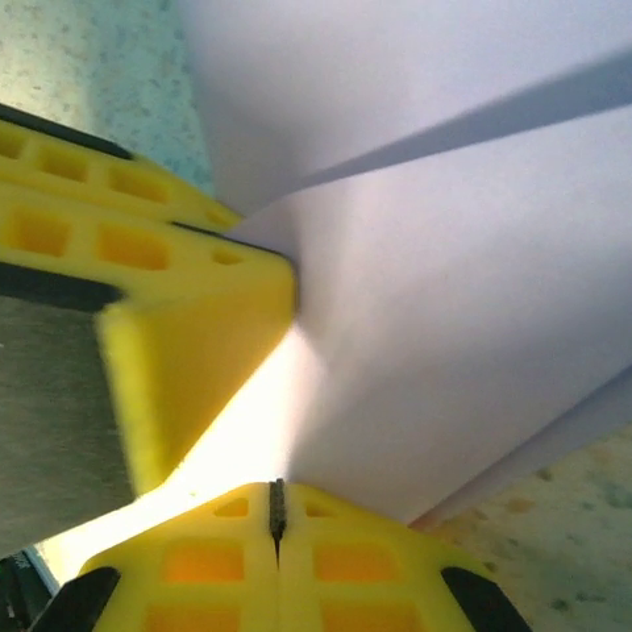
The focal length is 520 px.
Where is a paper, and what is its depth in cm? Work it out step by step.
Position in the image: (485, 282)
Edges: (456, 150), (527, 437)
Span in the image = √((527 − 456)² + (437 − 150)²) = 296 px
Real span ≈ 3.8 cm
Depth = focal length × real span / span in the image = 520 × 3.8 / 296 = 6.7 cm
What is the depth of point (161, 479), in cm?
7.4
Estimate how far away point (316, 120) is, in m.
0.082
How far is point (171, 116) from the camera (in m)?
0.112
